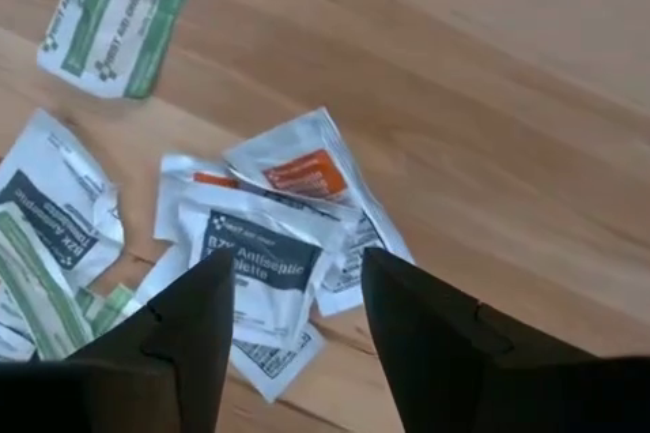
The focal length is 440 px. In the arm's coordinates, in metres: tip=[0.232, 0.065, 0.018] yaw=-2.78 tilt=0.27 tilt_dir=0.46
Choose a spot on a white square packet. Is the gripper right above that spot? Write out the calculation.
White square packet: at (286, 241)
Where the gripper would land: (322, 217)
Gap right in the picture ≈ -0.011 m
Gap up in the picture ≈ -0.010 m
Picture right, in the arm's axes = (cos(yaw), sin(yaw)) = (cos(-2.78), sin(-2.78)) = (-0.935, -0.354)
Picture up, in the arm's axes = (-sin(yaw), cos(yaw)) = (0.354, -0.935)
Move = gap right × picture right + gap up × picture up = -0.011 × (-0.935, -0.354) + (-0.010) × (0.354, -0.935) = (0.007, 0.013) m
Goal = tip + move = (0.232, 0.065) + (0.007, 0.013) = (0.239, 0.078) m
Distance to move = √(0.007² + 0.013²) = 0.015 m
Lined up (within 0.02 m)? 0.015 < 0.02, so yes
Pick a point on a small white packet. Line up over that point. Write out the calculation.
Small white packet: at (268, 365)
Where the gripper would land: (322, 217)
Gap right in the picture ≈ -0.016 m
Gap up in the picture ≈ -0.061 m
Picture right, in the arm's axes = (cos(yaw), sin(yaw)) = (cos(-2.78), sin(-2.78)) = (-0.935, -0.354)
Picture up, in the arm's axes = (-sin(yaw), cos(yaw)) = (0.354, -0.935)
Move = gap right × picture right + gap up × picture up = -0.016 × (-0.935, -0.354) + (-0.061) × (0.354, -0.935) = (-0.007, 0.063) m
Goal = tip + move = (0.232, 0.065) + (-0.007, 0.063) = (0.225, 0.128) m
Distance to move = √((-0.007)² + 0.063²) = 0.063 m
Lined up before the move (within 0.02 m)? 0.063 ≥ 0.02, so no
